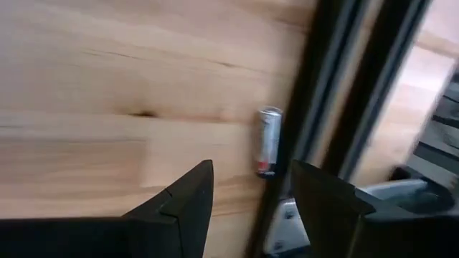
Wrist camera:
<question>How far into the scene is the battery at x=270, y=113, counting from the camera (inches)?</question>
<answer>Maybe 6.4 in.</answer>
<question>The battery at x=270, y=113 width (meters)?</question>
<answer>About 0.016 m.</answer>
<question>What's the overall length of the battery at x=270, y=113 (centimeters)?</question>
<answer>Probably 5.5 cm.</answer>
